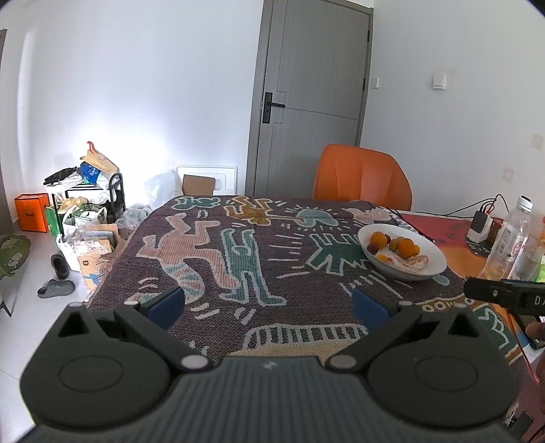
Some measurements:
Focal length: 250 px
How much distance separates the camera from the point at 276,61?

1550 mm

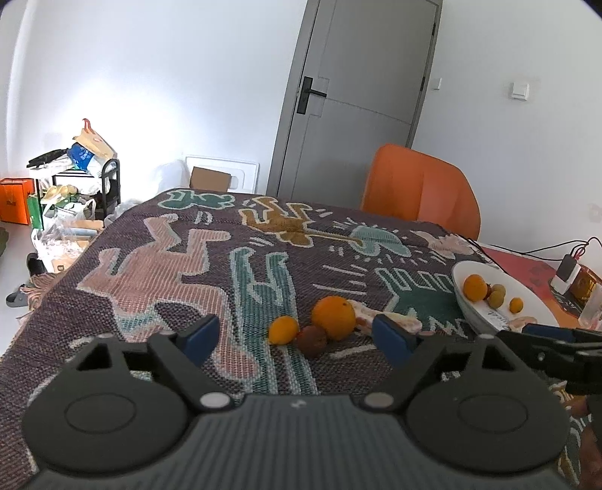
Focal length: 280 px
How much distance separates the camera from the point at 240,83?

1392 mm

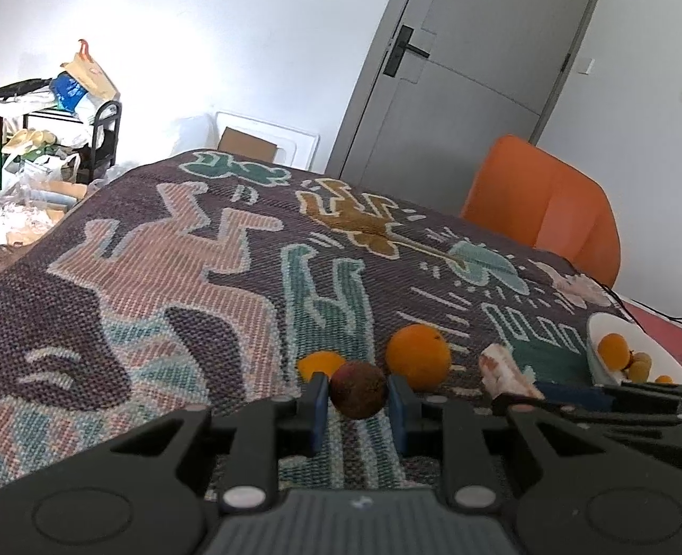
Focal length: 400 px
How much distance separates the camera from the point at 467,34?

1392 mm

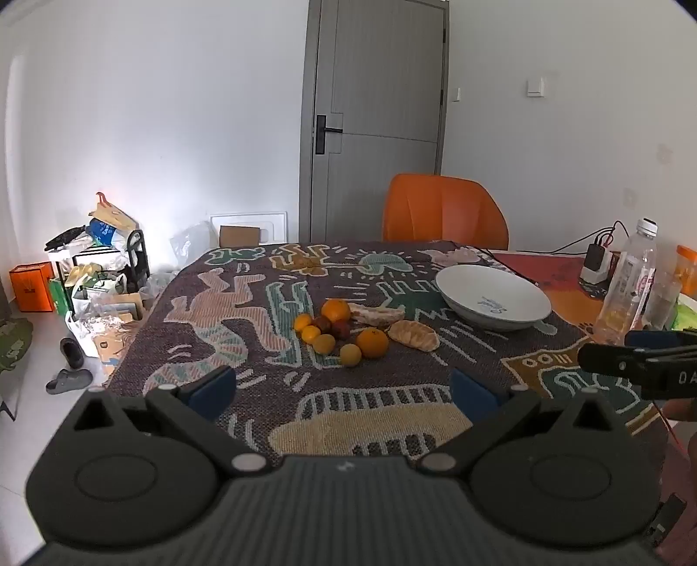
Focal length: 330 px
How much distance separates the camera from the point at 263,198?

1814 mm

